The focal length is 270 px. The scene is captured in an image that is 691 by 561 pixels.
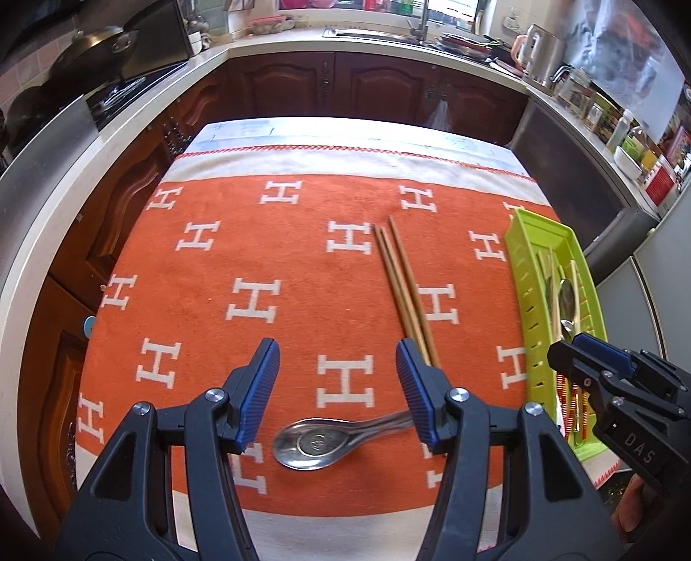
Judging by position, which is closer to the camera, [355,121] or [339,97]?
[355,121]

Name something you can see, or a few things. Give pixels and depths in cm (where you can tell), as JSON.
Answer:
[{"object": "kettle", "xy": [536, 49]}, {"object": "orange cloth", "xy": [268, 241], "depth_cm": 27.7}, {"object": "wok", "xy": [99, 39]}, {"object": "pale countertop", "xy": [268, 41]}]

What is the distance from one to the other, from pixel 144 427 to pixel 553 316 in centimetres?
34.8

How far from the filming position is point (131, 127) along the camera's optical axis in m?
0.292

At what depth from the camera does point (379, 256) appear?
10.79 inches

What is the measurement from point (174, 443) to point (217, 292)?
195 mm

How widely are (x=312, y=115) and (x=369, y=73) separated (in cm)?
25.7

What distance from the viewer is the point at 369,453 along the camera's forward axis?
172 mm

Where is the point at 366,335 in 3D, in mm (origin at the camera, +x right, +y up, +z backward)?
(24, -57, -228)

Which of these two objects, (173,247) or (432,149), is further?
(432,149)

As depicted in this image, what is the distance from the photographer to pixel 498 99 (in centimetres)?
70.9

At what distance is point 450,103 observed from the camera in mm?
762

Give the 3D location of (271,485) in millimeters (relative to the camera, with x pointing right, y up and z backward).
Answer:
(-52, -167, -152)

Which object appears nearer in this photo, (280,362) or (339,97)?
(280,362)

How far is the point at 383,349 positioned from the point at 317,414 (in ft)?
0.260

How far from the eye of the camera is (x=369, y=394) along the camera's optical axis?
20.0 cm

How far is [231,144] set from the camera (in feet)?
1.273

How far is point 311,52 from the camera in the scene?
2.035 ft
